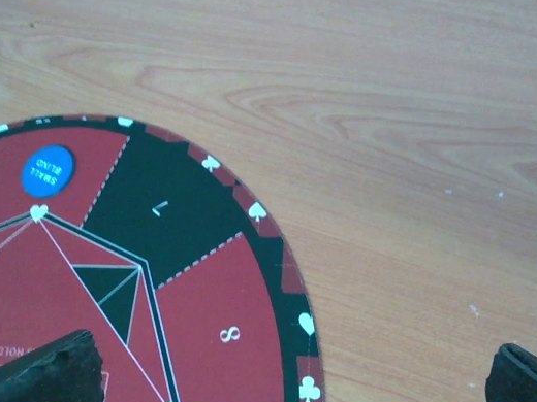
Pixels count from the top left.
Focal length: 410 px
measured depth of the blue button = 34.6 cm
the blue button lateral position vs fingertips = 21.6 cm left
